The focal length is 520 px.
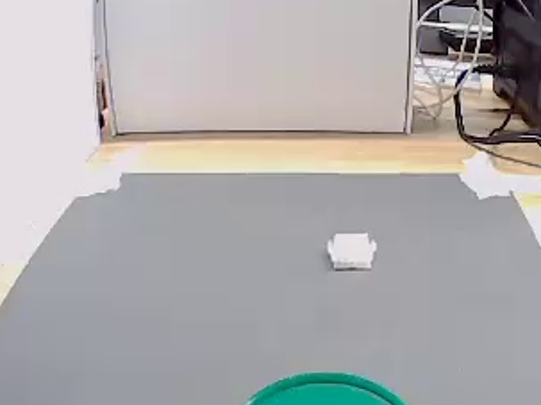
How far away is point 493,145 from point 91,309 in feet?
1.329

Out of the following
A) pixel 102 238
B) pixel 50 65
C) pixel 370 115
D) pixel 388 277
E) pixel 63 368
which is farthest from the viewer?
pixel 370 115

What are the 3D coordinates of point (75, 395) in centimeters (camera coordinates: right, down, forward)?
(-11.7, 10.8, 23.4)

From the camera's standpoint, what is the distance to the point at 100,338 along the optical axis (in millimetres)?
276

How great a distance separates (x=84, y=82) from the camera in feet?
1.634

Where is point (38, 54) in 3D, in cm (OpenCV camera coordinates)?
(-23.3, -13.7, 39.6)

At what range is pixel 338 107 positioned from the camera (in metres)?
0.504

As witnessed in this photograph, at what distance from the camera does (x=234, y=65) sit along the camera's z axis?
19.59 inches

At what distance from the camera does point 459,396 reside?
219 mm

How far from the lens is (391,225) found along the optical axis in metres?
0.360

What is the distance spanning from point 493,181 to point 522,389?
236 mm

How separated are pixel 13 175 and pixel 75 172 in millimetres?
120

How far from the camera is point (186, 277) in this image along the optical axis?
1.070 ft

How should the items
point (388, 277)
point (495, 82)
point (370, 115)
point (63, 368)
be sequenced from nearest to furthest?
point (63, 368)
point (388, 277)
point (370, 115)
point (495, 82)

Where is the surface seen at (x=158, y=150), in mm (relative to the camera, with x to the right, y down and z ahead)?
(-119, -53, 513)

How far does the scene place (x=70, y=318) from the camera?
0.954ft

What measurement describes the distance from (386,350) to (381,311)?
1.31 inches

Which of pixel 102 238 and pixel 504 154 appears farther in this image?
pixel 504 154

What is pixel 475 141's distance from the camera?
18.74 inches

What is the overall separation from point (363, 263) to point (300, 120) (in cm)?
23.6

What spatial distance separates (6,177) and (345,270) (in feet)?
0.964

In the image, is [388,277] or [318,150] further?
[318,150]

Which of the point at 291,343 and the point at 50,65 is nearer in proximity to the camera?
the point at 291,343
